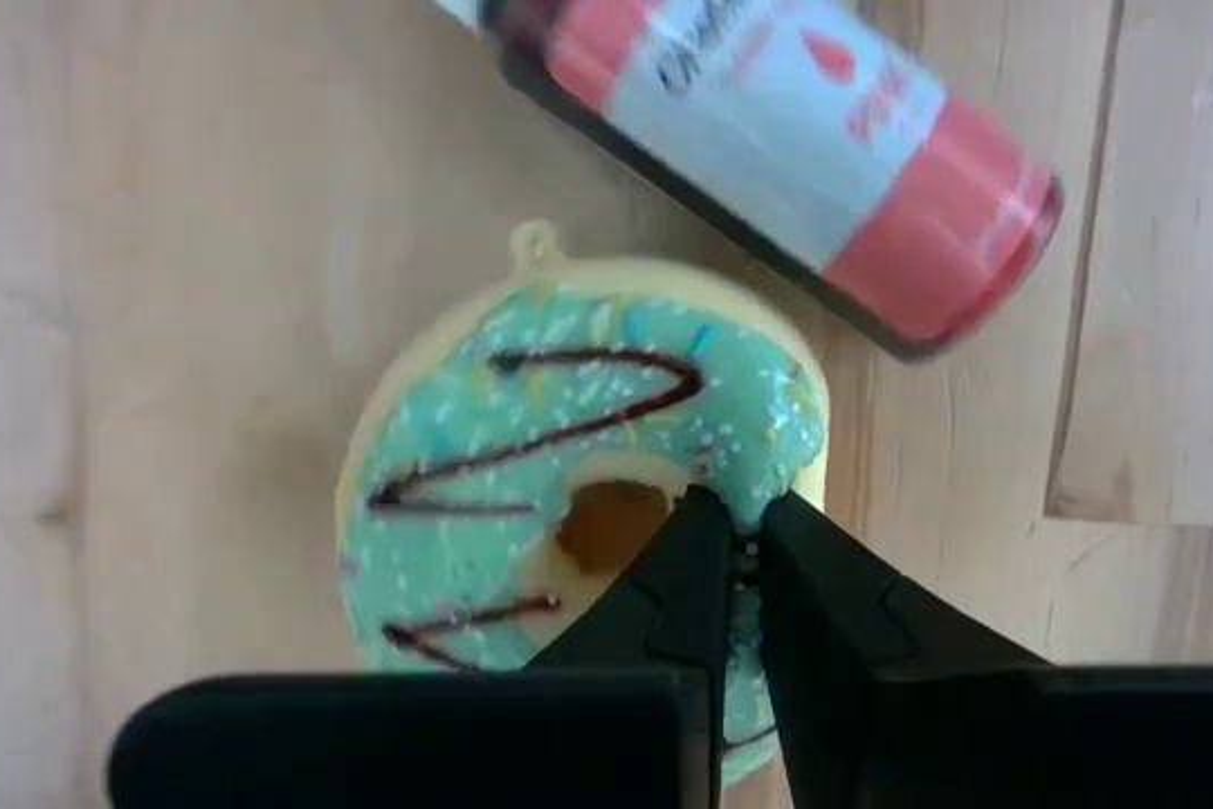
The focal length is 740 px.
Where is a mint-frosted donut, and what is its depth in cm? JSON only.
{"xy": [614, 371], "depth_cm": 9.5}
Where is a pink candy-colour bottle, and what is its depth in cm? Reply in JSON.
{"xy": [755, 100], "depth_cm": 8.7}
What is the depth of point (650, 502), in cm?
10.2
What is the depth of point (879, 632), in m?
0.06
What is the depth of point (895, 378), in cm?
12.6
